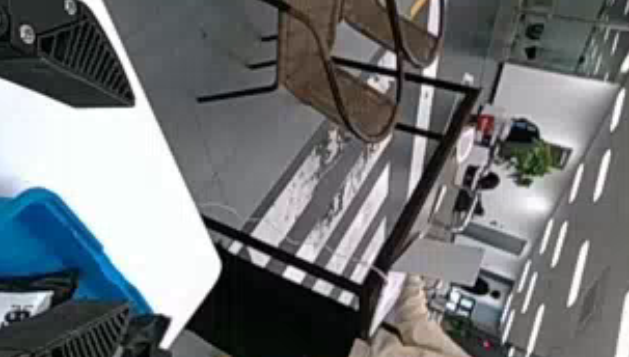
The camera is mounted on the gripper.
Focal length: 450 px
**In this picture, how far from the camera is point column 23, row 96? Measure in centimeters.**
42.8cm

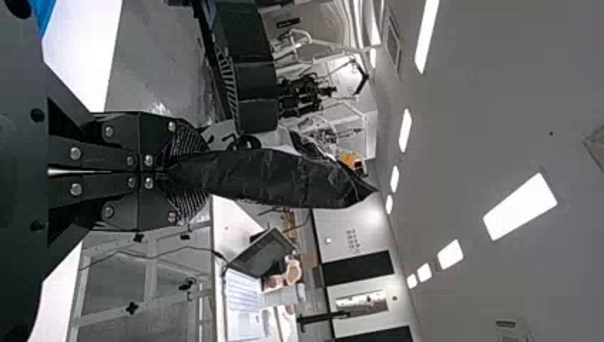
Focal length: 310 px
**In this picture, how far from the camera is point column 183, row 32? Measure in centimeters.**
327.4cm

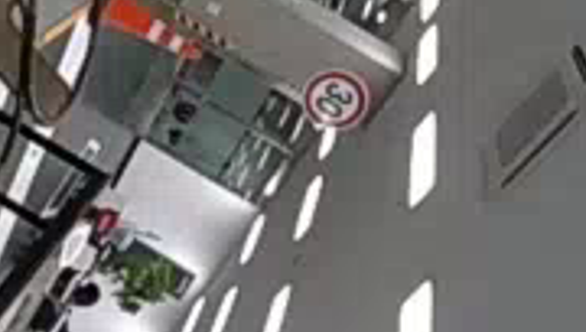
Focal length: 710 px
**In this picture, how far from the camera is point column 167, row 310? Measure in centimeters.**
1059.3cm

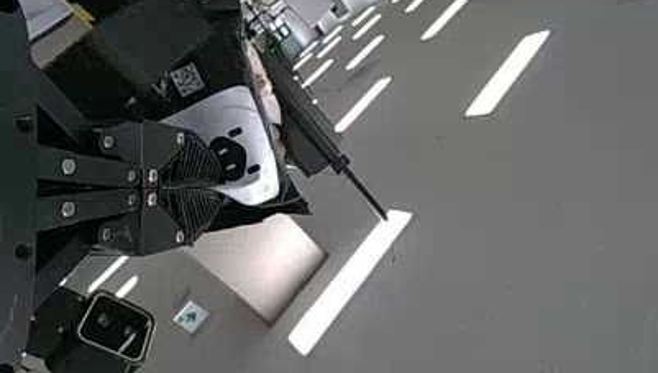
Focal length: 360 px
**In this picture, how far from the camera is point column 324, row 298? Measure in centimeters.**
257.1cm

